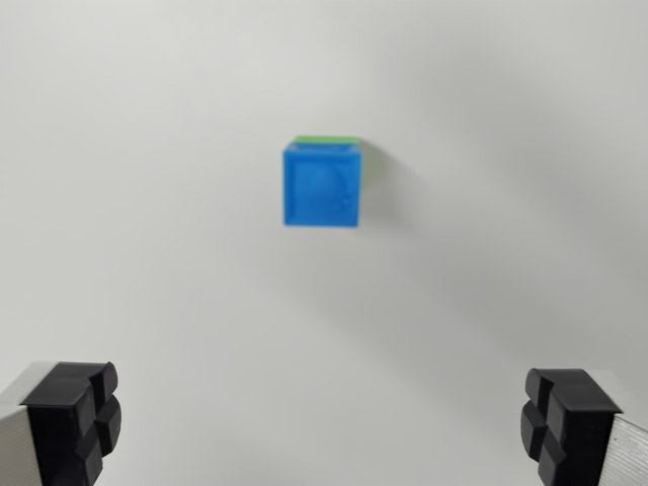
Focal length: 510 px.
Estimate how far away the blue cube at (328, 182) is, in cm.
35.6
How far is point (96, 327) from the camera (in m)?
0.50
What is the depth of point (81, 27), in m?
0.43
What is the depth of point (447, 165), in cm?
45.8
